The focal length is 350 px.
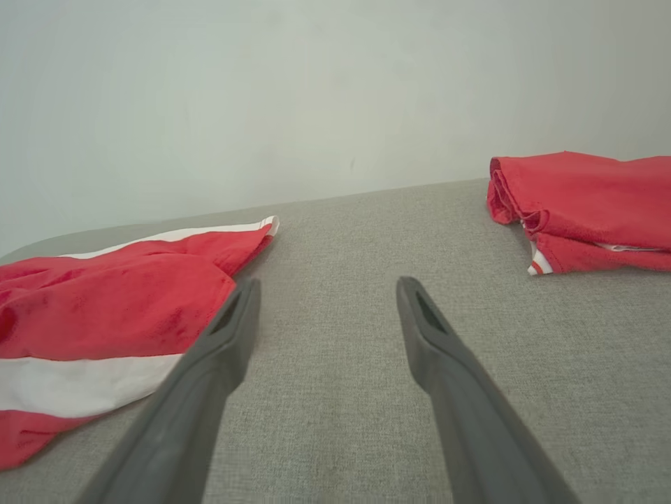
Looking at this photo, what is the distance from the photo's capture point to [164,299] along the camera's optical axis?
20.6 centimetres

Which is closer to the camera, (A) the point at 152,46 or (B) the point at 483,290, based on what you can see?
(B) the point at 483,290

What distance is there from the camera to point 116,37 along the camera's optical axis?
50.8 cm

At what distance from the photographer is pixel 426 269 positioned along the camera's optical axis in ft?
0.835

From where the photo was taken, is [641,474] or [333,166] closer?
[641,474]

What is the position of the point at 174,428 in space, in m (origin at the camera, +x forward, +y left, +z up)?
(0.060, 0.028, -0.031)

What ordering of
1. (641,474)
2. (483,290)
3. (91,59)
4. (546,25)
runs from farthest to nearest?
(91,59), (546,25), (483,290), (641,474)

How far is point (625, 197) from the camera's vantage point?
241mm

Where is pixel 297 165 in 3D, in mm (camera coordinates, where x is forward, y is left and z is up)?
(575, 63, 144)

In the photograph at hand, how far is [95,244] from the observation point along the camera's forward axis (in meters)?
0.425

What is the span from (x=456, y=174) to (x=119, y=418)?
0.519 meters

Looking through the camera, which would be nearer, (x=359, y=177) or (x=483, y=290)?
(x=483, y=290)

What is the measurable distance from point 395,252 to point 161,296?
0.562 feet

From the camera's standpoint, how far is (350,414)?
175mm

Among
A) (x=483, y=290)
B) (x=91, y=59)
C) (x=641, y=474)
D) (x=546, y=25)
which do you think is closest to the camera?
(x=641, y=474)

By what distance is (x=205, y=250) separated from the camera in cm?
29.7

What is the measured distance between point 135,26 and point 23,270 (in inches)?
16.23

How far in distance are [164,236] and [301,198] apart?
292 mm

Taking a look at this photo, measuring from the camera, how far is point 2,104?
59.4 cm

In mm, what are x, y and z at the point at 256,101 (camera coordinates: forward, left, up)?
(529, 120, 230)

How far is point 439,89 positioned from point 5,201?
0.879 metres

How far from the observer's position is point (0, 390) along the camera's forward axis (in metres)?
0.213

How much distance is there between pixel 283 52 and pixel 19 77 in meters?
0.467
